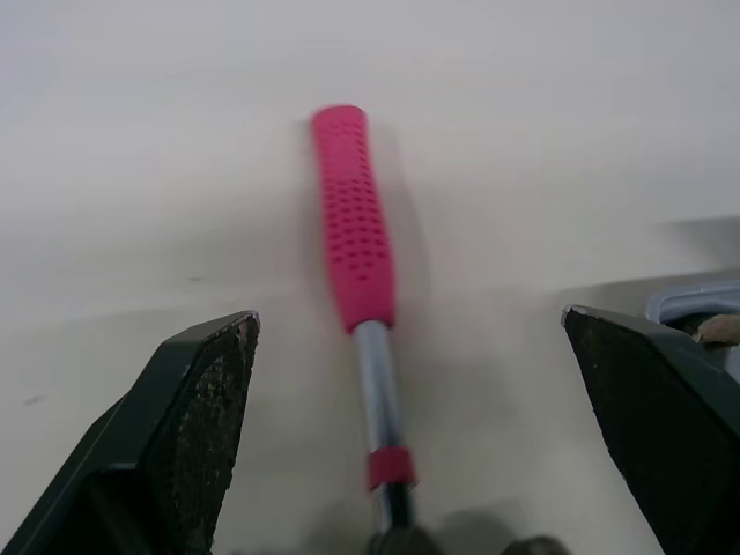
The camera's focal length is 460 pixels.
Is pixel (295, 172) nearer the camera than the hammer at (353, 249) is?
no
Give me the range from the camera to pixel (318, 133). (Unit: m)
0.177
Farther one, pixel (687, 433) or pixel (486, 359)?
pixel (486, 359)
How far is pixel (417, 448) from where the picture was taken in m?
0.107
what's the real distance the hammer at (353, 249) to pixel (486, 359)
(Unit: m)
0.052
